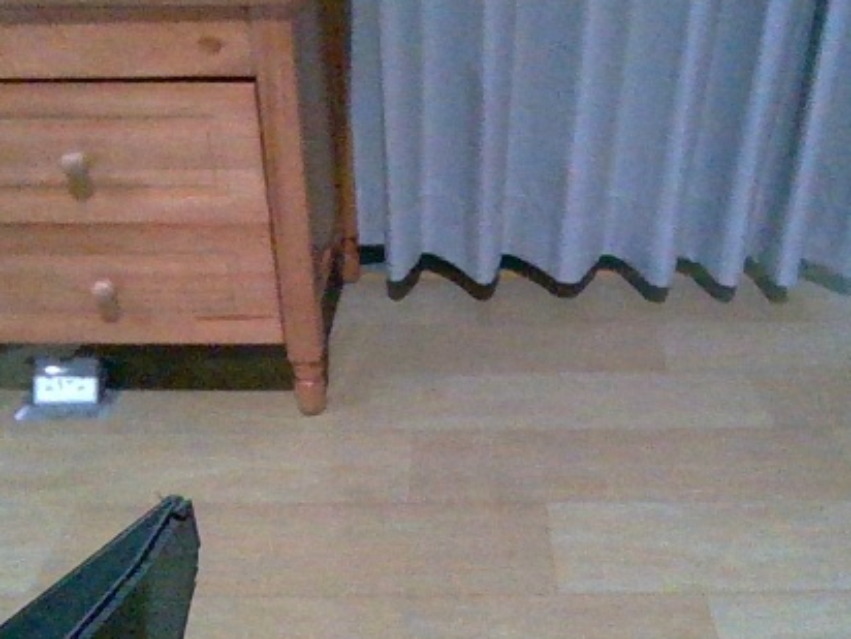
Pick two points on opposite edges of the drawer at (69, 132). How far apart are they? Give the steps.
Real size: about 14.0 cm
Opposite edges: (69, 83), (69, 222)
Size in pixels = 222 - 83 = 139 px
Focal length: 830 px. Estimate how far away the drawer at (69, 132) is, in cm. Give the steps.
Depth = focal length * real size / size in pixels = 830 * 14.0 / 139 = 83.6 cm
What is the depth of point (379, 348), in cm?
115.9
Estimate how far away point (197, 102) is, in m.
0.79
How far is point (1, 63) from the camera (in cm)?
76.6
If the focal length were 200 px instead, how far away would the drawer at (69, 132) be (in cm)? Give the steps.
Depth = focal length * real size / size in pixels = 200 * 14.0 / 139 = 20.1 cm
